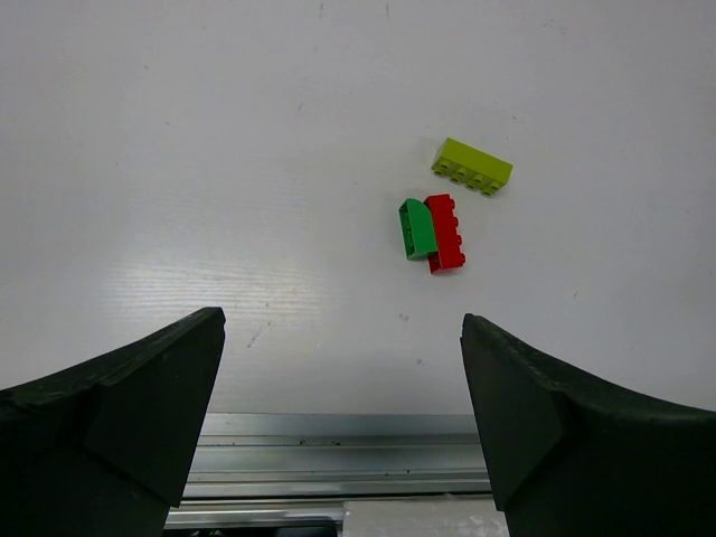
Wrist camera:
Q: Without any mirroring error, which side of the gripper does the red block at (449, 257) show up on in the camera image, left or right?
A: right
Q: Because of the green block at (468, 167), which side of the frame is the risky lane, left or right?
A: right
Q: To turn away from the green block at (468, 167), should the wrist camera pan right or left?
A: left
